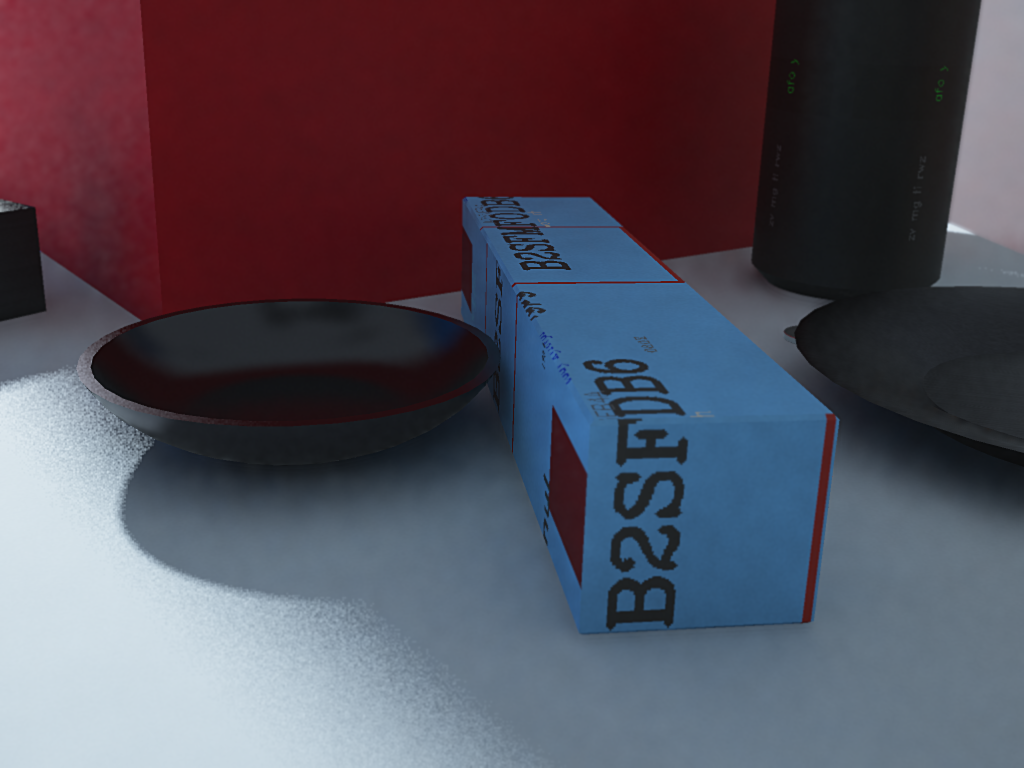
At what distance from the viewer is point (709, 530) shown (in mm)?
195

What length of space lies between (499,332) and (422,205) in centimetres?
11.7

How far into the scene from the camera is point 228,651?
7.53 inches

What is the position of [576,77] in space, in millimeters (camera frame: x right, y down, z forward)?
(23, -109, 417)

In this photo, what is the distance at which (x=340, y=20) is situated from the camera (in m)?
0.36

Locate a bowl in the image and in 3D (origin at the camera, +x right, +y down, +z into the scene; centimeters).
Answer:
[289, 377], at (-5.8, -0.2, 30.8)

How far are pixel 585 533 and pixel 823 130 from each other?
24.9cm

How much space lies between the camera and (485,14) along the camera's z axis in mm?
387

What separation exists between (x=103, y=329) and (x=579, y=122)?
180 millimetres

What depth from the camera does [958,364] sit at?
0.34 m

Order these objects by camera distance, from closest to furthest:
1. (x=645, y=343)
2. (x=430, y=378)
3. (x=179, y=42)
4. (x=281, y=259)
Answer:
(x=645, y=343), (x=430, y=378), (x=179, y=42), (x=281, y=259)

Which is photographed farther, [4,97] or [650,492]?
[4,97]

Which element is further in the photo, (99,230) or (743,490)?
(99,230)

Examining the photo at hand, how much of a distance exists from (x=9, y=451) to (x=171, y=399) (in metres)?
0.04

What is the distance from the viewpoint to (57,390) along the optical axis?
1.003ft

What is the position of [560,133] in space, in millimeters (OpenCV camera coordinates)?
(17, -89, 420)

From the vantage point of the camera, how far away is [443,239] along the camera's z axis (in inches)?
15.86

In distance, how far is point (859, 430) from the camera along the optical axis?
29.4 centimetres
